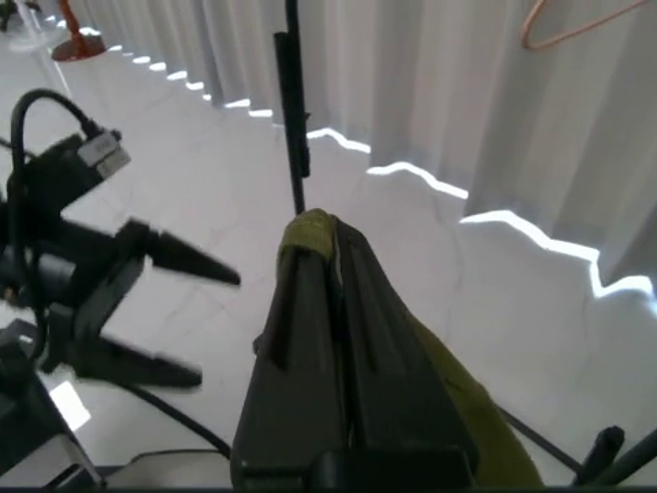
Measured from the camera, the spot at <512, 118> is 1.241 metres away.
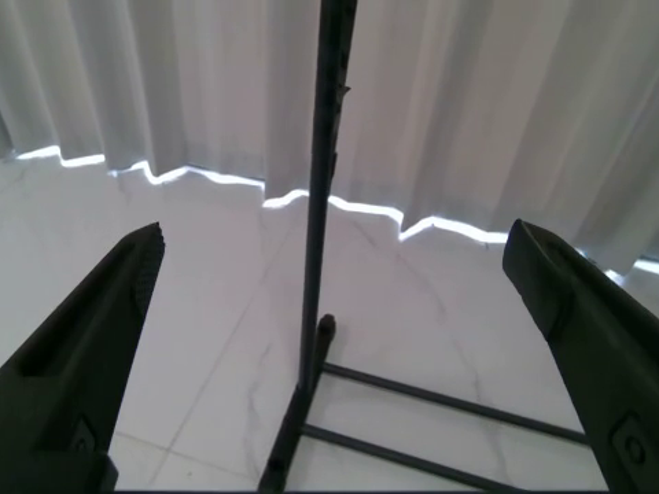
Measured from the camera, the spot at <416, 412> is 0.862 metres away.
